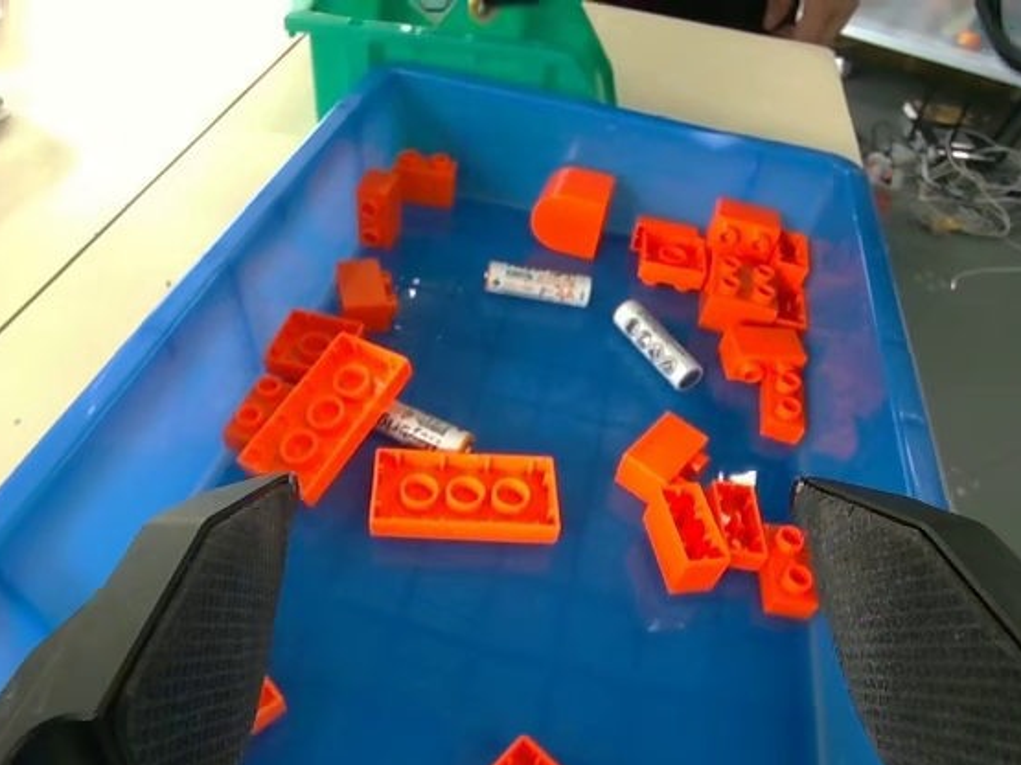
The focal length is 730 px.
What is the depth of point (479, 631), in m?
0.212
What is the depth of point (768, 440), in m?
0.274
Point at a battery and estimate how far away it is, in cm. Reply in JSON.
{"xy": [567, 289], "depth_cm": 30.6}
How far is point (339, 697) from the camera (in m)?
0.195
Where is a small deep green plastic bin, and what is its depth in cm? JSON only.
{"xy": [499, 46], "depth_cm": 32.7}
